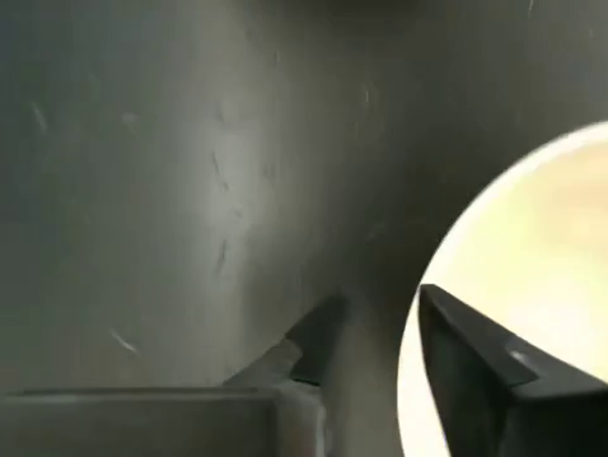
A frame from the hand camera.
What forward distance along the tool axis separates the fingertips from the white bowl located at [599, 256], in centimeters? 3.4 cm.
Would the gripper have to move left or right to meet the white bowl located at [599, 256]? I'm going with right.
